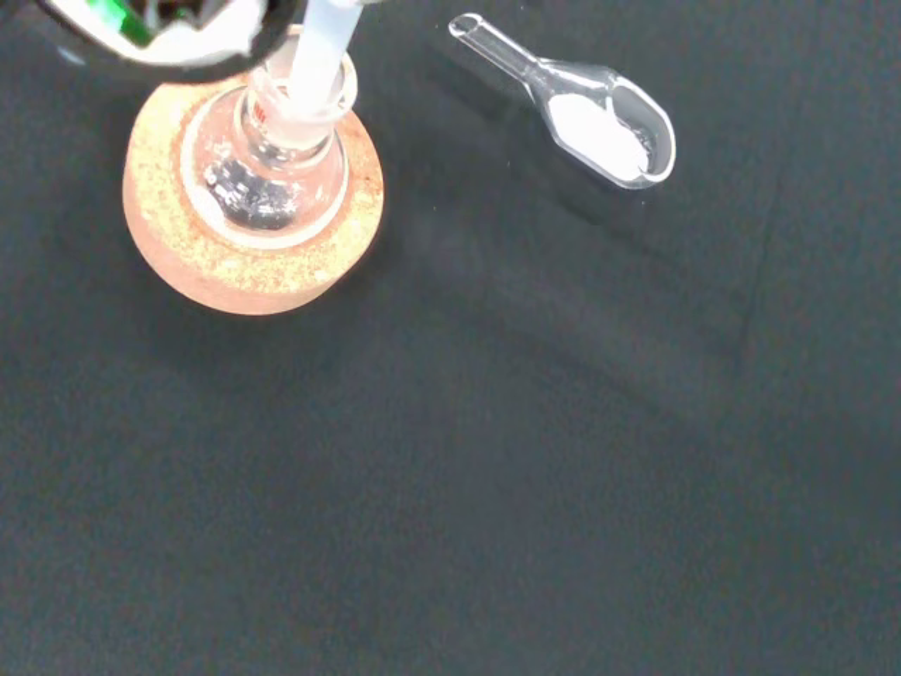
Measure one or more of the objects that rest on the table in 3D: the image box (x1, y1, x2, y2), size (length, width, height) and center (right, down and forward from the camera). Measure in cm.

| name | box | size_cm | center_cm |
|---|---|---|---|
| glass weighing funnel | [449, 14, 676, 189] | [10.6, 3.0, 2.4] | [4.7, -9.7, 35.0] |

